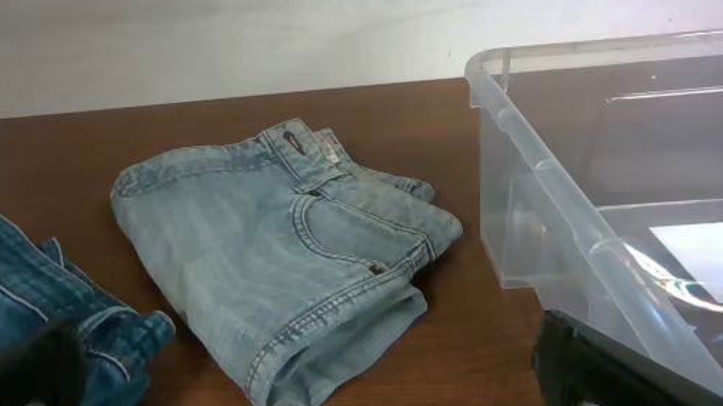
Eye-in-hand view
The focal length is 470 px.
- For alignment with the denim at (x=285, y=236), what lateral step should the arm take?
Options: 2.0 cm to the left | 2.0 cm to the right
- 2.0 cm to the left
- Along the direction of approach, how far does the denim at (x=285, y=236) lie ahead of the tips?
Options: 10.2 cm | 21.0 cm
- 21.0 cm
